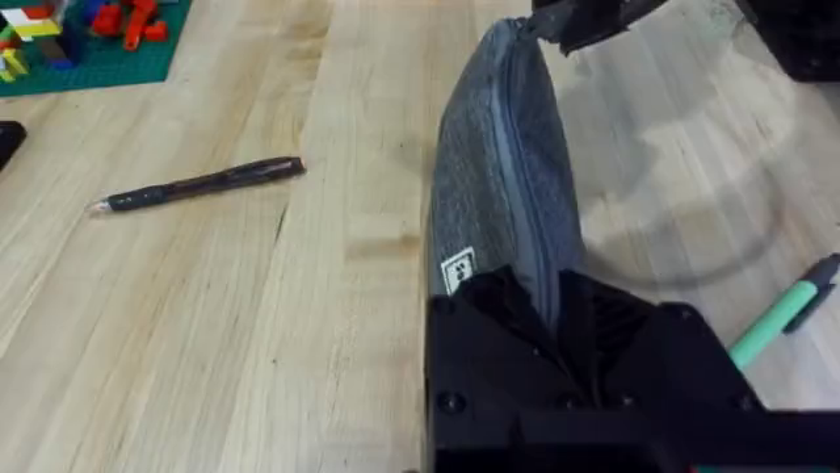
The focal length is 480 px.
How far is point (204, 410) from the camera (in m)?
0.241
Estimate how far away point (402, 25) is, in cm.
44.3
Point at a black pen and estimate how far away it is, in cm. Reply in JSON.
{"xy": [264, 171], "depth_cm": 32.7}
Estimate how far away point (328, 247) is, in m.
0.297
